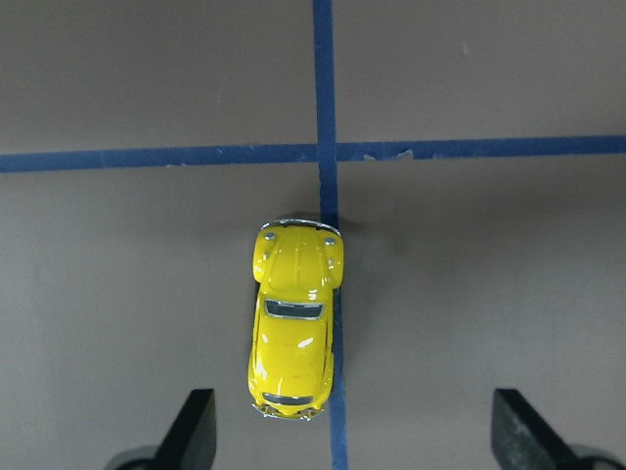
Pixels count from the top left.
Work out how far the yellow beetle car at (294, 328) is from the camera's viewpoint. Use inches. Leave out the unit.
8.8
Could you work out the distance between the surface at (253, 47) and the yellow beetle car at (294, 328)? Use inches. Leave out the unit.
5.7
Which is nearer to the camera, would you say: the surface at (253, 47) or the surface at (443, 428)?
surface at (253, 47)
